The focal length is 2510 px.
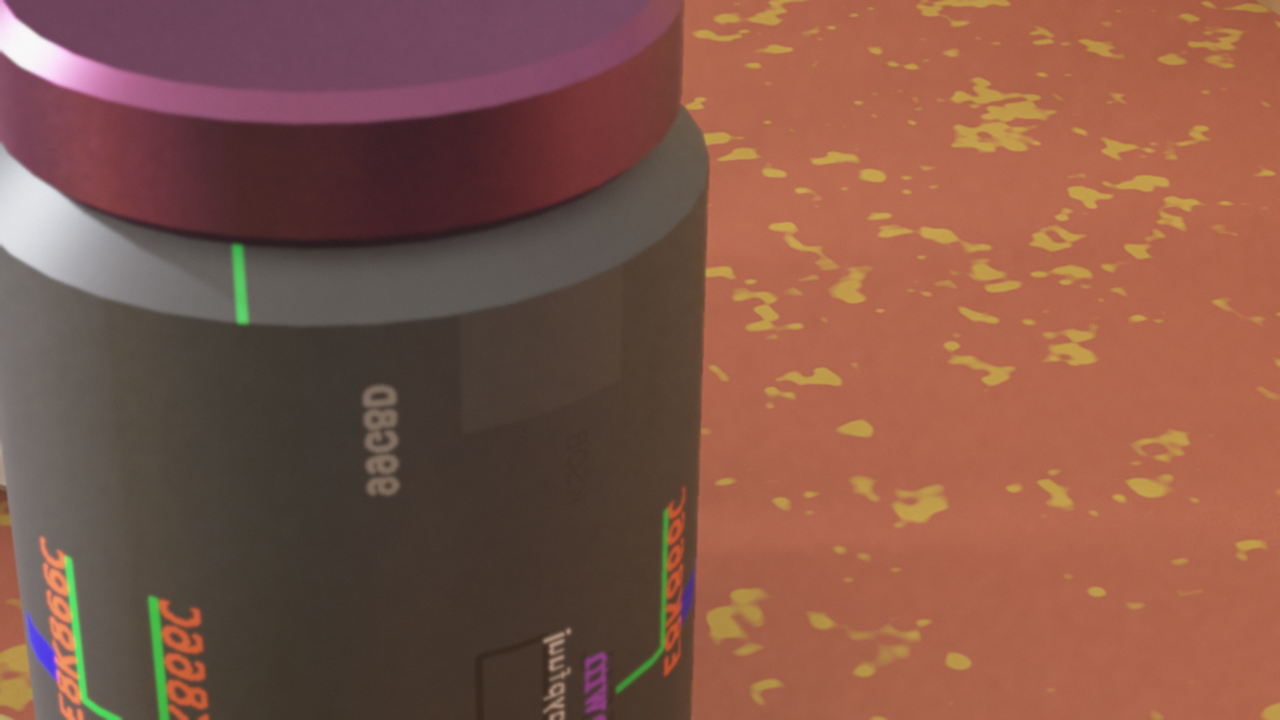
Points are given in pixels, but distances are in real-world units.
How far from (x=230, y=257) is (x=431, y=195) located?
0.019 meters

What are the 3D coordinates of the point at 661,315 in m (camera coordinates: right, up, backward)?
(0.002, 0.004, -0.241)

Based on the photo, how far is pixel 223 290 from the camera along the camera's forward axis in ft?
0.727

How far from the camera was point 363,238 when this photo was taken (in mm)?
220

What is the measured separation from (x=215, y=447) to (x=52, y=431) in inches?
0.79

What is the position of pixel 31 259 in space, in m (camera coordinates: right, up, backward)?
(-0.056, 0.009, -0.230)

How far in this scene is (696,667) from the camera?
0.379 m

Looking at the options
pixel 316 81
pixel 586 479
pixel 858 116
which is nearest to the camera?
pixel 316 81

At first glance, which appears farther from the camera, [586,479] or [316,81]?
[586,479]

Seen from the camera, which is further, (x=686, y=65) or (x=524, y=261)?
(x=686, y=65)

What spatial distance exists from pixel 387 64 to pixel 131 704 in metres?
0.071

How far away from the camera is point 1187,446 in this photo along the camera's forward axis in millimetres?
438

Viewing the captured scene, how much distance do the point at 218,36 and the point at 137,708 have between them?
68mm

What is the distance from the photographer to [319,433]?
225 millimetres

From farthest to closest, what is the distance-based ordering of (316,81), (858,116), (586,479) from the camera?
(858,116) > (586,479) > (316,81)

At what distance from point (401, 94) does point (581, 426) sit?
0.038m

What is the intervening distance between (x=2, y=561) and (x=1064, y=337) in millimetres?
198

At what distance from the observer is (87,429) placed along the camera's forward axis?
233 mm

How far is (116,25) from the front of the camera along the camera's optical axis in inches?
8.95

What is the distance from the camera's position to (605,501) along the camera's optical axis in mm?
243

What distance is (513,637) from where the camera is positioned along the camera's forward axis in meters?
0.242

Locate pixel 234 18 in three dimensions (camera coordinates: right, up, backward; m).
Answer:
(-0.037, 0.031, -0.229)

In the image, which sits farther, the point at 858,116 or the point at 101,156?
the point at 858,116
